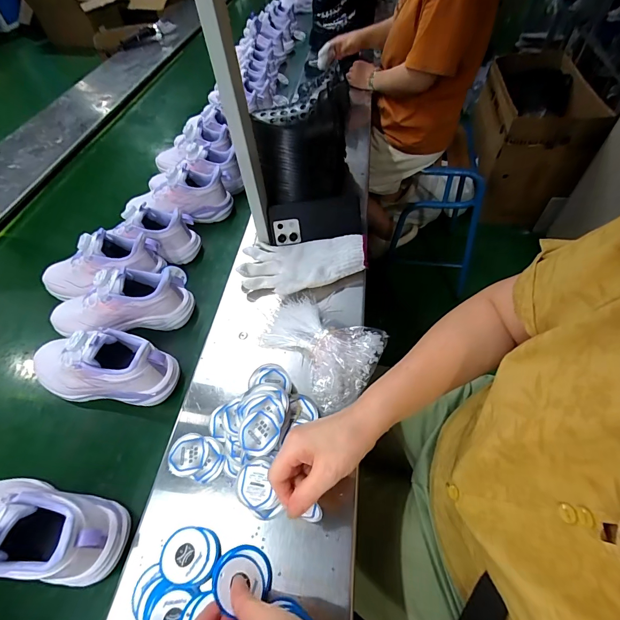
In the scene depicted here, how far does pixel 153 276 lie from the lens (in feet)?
1.759

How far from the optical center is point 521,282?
0.328 m

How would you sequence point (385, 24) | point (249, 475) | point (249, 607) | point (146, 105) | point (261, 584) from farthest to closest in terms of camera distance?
point (146, 105)
point (385, 24)
point (249, 475)
point (261, 584)
point (249, 607)

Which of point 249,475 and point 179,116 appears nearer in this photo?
point 249,475

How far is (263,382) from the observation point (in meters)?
0.451

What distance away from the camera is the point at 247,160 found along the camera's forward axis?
0.491 metres

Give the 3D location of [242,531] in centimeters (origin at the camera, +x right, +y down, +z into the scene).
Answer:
(-7.2, 23.4, 37.8)

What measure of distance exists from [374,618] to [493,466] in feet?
1.050

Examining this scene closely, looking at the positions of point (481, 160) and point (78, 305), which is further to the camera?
point (481, 160)

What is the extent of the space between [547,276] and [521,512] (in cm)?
19.4

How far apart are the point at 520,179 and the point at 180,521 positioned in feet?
5.282

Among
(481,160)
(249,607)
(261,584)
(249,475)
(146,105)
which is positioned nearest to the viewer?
(249,607)

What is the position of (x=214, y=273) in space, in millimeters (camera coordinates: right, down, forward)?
(-181, -71, 636)

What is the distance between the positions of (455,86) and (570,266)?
0.789 m

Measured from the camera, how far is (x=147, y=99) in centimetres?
108.7

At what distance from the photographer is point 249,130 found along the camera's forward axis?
1.544ft

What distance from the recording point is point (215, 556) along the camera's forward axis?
0.363 meters

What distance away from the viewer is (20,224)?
0.736m

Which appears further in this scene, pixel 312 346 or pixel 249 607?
pixel 312 346

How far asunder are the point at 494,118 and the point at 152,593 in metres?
1.737

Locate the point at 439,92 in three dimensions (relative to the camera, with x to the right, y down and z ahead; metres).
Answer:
(0.323, -0.546, 0.821)

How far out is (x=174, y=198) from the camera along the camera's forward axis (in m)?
0.668

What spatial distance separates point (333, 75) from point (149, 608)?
42.24 inches
